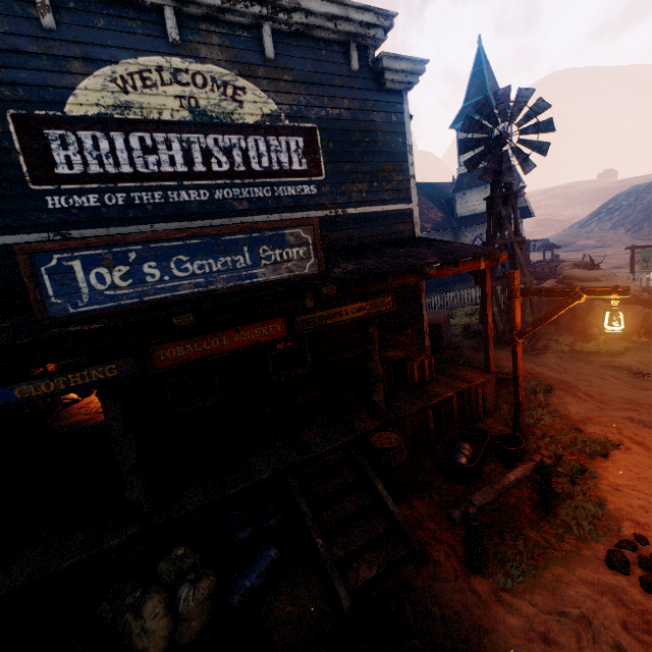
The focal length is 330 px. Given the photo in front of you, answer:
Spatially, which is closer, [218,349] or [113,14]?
[218,349]

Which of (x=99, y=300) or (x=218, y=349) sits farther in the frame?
(x=218, y=349)

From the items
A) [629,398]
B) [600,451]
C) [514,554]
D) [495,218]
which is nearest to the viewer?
[514,554]

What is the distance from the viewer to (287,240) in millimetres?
4723

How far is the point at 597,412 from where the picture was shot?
278 inches

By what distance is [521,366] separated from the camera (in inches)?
242

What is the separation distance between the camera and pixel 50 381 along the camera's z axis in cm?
365

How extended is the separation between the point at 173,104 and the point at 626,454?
9.90m

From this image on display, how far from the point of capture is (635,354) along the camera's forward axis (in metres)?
9.65

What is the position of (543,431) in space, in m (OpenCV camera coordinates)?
(4.46, 2.16, 6.69)

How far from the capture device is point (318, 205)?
7027 mm

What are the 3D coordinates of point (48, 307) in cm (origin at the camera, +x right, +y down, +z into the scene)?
(-303, -21, 355)

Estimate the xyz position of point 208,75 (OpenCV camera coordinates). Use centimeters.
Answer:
(-209, -443, 578)

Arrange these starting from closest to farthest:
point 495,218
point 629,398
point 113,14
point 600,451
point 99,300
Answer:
point 99,300
point 113,14
point 600,451
point 629,398
point 495,218

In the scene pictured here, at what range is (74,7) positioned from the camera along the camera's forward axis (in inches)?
191

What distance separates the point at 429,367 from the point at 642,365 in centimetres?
652

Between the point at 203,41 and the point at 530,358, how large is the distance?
1135 centimetres

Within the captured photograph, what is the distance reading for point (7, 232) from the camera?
480 cm

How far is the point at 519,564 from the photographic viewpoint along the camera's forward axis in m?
4.07

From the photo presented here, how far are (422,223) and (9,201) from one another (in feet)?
88.4

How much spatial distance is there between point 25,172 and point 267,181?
3708 millimetres

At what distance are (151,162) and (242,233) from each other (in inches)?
103
